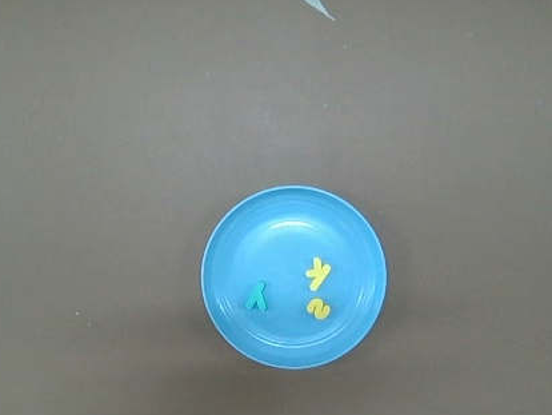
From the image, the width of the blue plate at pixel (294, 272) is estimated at 0.196 metres.
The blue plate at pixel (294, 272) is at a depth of 0.568 metres.
